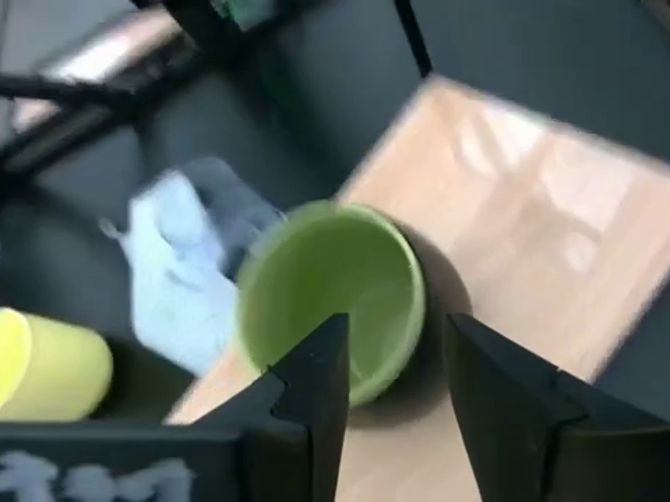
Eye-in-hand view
which way to nudge the arm for the yellow mug at (30, 361), left or right
[A] right
[B] left
[B]
which way to nudge the arm for the green mug at (330, 265), left or right
[A] left
[B] right
[A]
Report the distance the yellow mug at (30, 361) lies ahead of the fingertips along the gripper's heading.
[A] 12 cm
[B] 29 cm
[C] 46 cm
[D] 19 cm
[D]
Tell me how far into the scene the green mug at (330, 265) sits, measured from the camera.
[A] 14 cm
[B] 22 cm
[C] 9 cm
[B]
